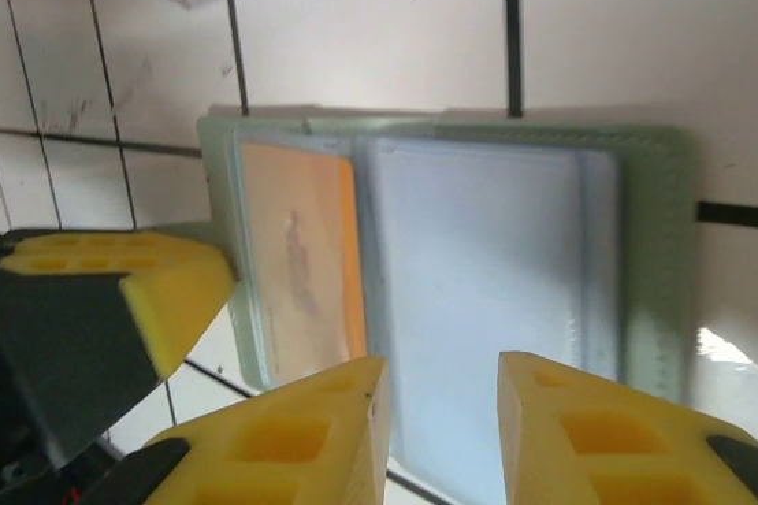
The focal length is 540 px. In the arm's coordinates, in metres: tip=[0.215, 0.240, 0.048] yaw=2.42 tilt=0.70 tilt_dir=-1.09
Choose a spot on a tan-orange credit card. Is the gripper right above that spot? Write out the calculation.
Tan-orange credit card: pixel (300, 200)
Going straight down, the gripper lands at: (543, 304)
Offset right in the image ≈ -0.076 m
Offset up in the image ≈ 0.014 m
Image right, in the arm's axes = (cos(yaw), sin(yaw)) = (cos(2.42), sin(2.42)) = (-0.751, 0.661)
Image up, in the arm's axes = (-sin(yaw), cos(yaw)) = (-0.661, -0.751)
Move = offset right * image right + offset up * image up = -0.076 * (-0.751, 0.661) + 0.014 * (-0.661, -0.751) = (0.048, -0.061) m
Goal = tip + move = (0.215, 0.240) + (0.048, -0.061) = (0.263, 0.179) m
Length of the move = sqrt(0.048^2 + (-0.061)^2) = 0.078 m
Lined up (within 0.02 m)? 0.078 >= 0.02, so no
